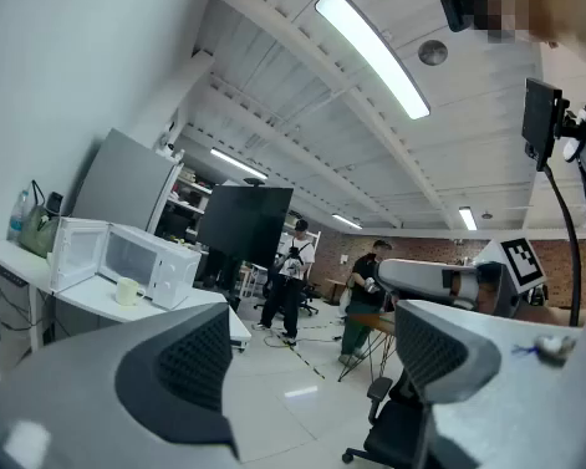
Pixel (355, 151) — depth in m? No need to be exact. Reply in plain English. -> The camera is separated from pixel (355, 151) by 2.7 m.
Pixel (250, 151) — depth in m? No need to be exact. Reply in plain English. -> The camera is separated from pixel (250, 151) by 3.9 m.
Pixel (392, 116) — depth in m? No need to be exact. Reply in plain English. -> The camera is separated from pixel (392, 116) by 1.7 m.
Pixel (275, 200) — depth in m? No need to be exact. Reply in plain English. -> The camera is separated from pixel (275, 200) by 1.7 m.
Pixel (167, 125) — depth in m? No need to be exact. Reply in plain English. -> The camera is separated from pixel (167, 125) by 1.7 m.
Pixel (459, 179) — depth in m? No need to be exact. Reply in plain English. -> The camera is separated from pixel (459, 179) by 2.2 m.
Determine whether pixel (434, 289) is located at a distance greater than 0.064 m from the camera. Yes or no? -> Yes
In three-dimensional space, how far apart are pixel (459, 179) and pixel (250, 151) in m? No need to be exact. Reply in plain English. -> The distance from pixel (459, 179) to pixel (250, 151) is 4.2 m.
